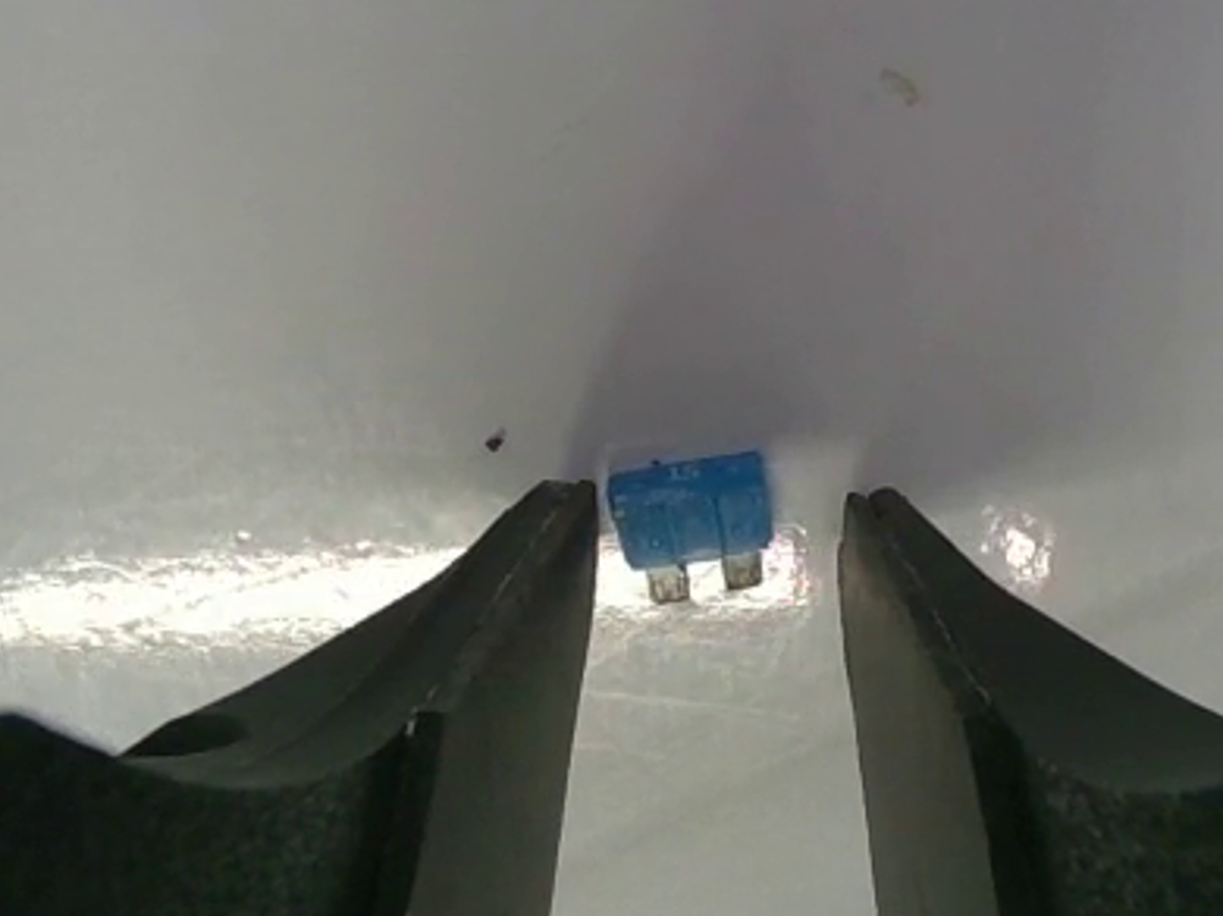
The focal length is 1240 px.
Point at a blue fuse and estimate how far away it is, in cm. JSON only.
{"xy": [685, 512], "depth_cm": 15.0}
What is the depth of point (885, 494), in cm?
13.9
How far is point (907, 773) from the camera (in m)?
0.097
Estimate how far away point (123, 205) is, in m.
0.134
